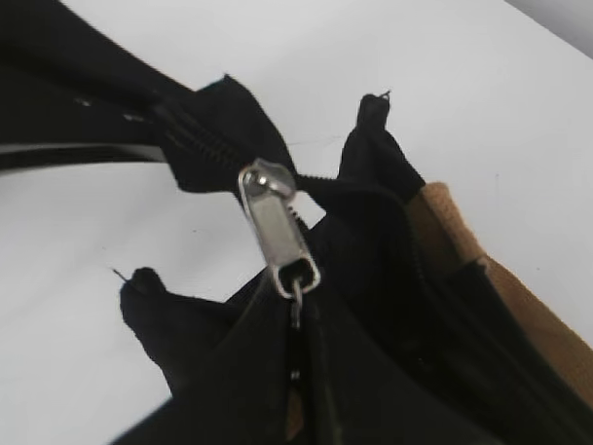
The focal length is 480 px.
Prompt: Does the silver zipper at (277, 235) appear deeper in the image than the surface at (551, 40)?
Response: No.

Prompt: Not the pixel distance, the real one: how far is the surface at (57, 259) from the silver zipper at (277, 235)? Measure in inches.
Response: 9.9 in.

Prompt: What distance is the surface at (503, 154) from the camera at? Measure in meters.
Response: 0.346 m.

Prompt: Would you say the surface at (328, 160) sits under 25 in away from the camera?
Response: Yes.

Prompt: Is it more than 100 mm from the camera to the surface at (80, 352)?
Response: Yes.

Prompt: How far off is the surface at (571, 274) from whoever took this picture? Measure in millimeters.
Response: 317 mm.

